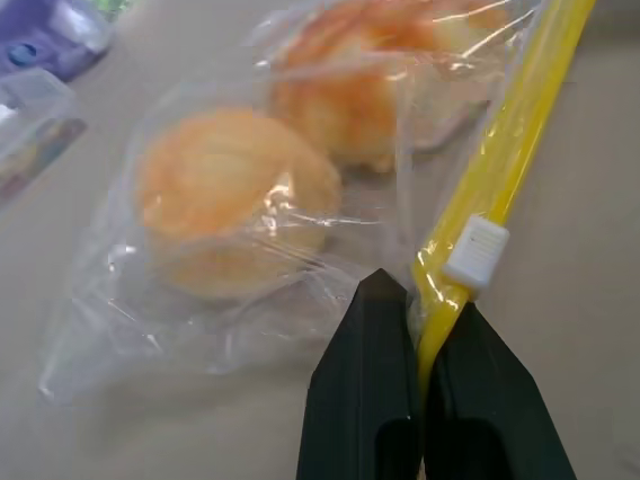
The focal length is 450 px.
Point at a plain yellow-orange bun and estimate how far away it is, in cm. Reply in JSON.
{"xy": [233, 188], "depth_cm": 14.0}
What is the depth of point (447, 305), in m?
0.07
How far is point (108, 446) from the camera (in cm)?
14.3
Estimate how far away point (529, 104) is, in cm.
8.8
